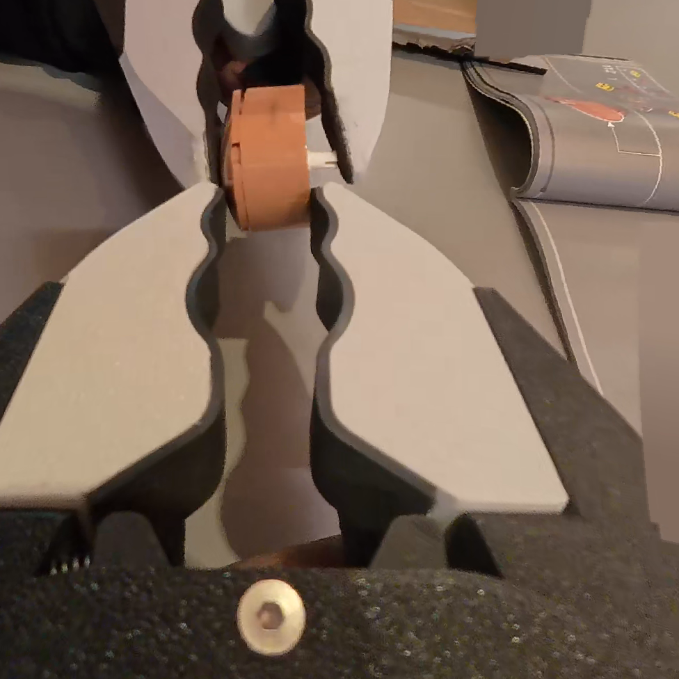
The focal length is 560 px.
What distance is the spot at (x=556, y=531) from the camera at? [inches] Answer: about 2.7 inches
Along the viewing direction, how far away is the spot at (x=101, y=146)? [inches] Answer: about 10.0 inches
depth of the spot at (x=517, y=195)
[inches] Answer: about 10.9 inches
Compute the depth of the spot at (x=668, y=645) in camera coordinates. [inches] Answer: about 2.5 inches
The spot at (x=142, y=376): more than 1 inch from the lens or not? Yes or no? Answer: yes
